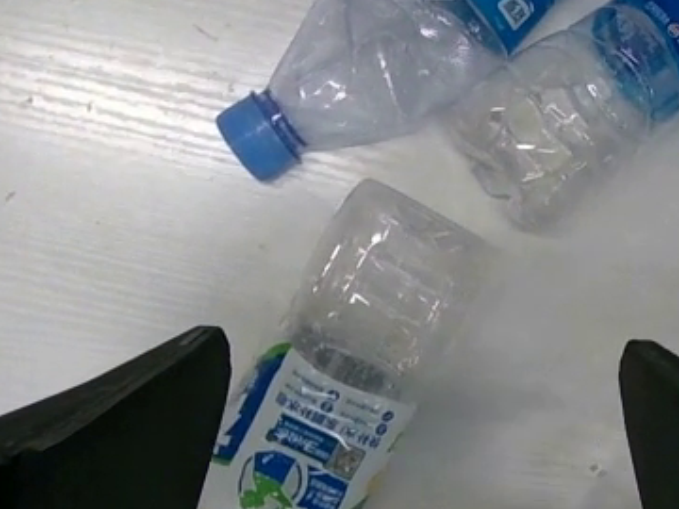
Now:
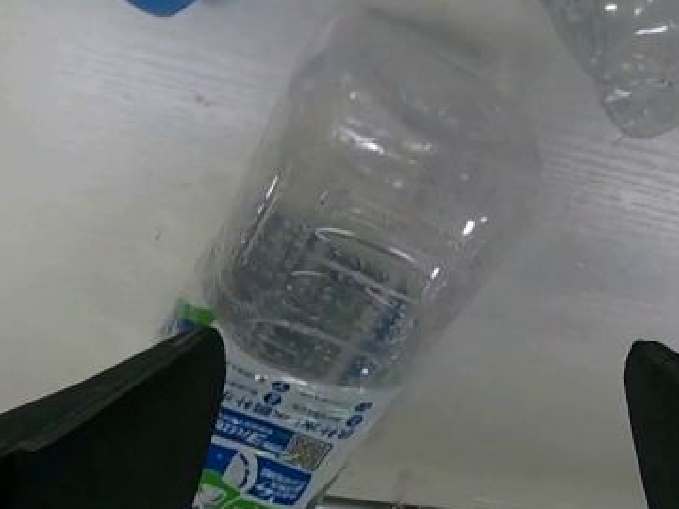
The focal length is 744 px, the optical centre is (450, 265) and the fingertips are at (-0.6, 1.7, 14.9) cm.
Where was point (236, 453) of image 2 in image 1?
[294, 462]
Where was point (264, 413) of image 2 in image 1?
[319, 422]
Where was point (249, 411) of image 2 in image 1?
[308, 420]
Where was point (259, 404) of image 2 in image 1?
[316, 412]
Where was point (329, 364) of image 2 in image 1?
[365, 378]
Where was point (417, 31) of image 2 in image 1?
[403, 194]
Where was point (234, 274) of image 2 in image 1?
[304, 315]
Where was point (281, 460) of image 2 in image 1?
[327, 470]
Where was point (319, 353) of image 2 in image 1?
[358, 370]
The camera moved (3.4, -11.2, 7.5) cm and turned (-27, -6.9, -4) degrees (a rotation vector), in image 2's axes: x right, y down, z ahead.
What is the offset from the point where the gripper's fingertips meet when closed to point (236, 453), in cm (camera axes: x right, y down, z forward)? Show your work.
Same point in image 1: (294, 462)
Lens distortion: small
With the camera's turn undone = (294, 462) rotated by (27, 6.9, 4) degrees = (387, 96)
Shift in y = 96 − 453 = -357 px
Pixels from centre = 96 − 265 = -169 px
Depth = (focal length × move down − pixels from centre × move ahead) / shift = (744 × (-11.2) − (-169) × 7.5) / (-357) = (-8332.8 − (-1267.5)) / (-357) = -7065.3 / (-357) = 19.8 cm
Right of the camera = (x − centre x) × depth / focal length = (236 − 450) × 19.8 / 744 = -5.7 cm
Down from the camera = (y − centre y) × depth / focal length = (453 − 265) × 19.8 / 744 = 5.0 cm
From the fingertips = (right, down, depth) − fingertips = (-5.7, 5.0, 19.8) − (-0.6, 1.7, 14.9) = (-5.1, 3.3, 4.9) cm
Between the fingers? no
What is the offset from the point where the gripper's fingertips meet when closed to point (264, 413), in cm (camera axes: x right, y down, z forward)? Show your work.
Same point in image 1: (319, 422)
Lens distortion: small
With the camera's turn undone = (319, 422) rotated by (27, 6.9, 4) degrees = (412, 58)
Shift in y = 58 − 413 = -355 px
Pixels from centre = 58 − 265 = -207 px
Depth = (focal length × move down − pixels from centre × move ahead) / shift = (744 × (-11.2) − (-207) × 7.5) / (-355) = (-8332.8 − (-1552.5)) / (-355) = -6780.3 / (-355) = 19.1 cm
Right of the camera = (x − centre x) × depth / focal length = (264 − 450) × 19.1 / 744 = -4.8 cm
Down from the camera = (y − centre y) × depth / focal length = (413 − 265) × 19.1 / 744 = 3.8 cm
From the fingertips = (right, down, depth) − fingertips = (-4.8, 3.8, 19.1) − (-0.6, 1.7, 14.9) = (-4.2, 2.1, 4.2) cm
Between the fingers? no
